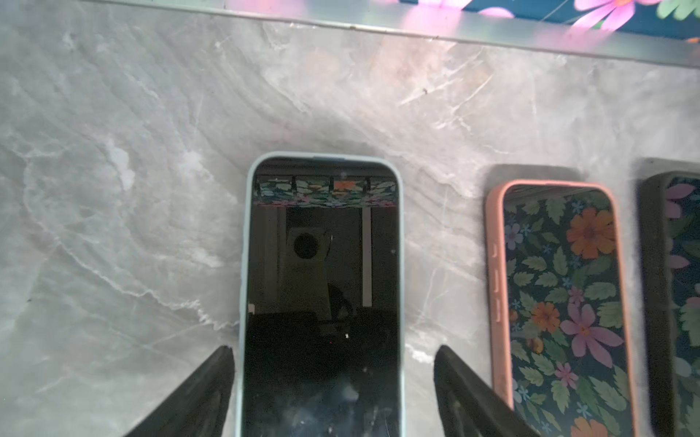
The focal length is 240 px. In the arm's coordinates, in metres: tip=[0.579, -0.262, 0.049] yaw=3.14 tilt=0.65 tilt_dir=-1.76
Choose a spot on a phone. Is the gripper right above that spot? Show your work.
Phone: at (562, 366)
Going straight down, the gripper lands at: (327, 343)
Error right in the picture: about 0.128 m
Error up in the picture: about -0.017 m
Picture right, in the arm's axes = (cos(yaw), sin(yaw)) = (cos(3.14), sin(3.14)) = (-1.000, 0.002)
Picture up, in the arm's axes = (-sin(yaw), cos(yaw)) = (-0.002, -1.000)
Move = error right * picture right + error up * picture up = 0.128 * (-1.000, 0.002) + (-0.017) * (-0.002, -1.000) = (-0.128, 0.017) m
Target = tip + move = (0.579, -0.262) + (-0.128, 0.017) = (0.451, -0.245) m
Length of the move = sqrt((-0.128)^2 + 0.017^2) = 0.129 m
Lined up (within 0.02 m)? 0.129 >= 0.02, so no
